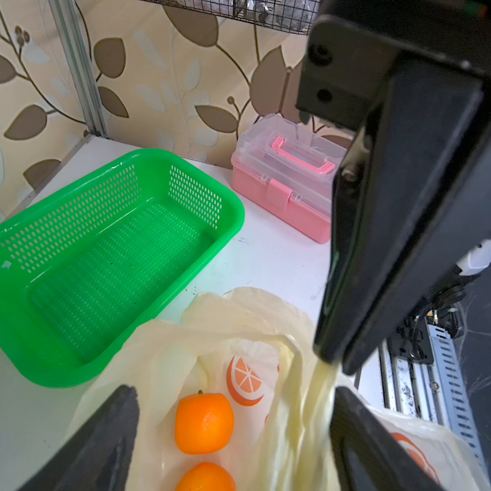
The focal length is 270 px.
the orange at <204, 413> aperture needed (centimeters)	7
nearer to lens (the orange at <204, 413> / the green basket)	orange
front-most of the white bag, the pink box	white bag
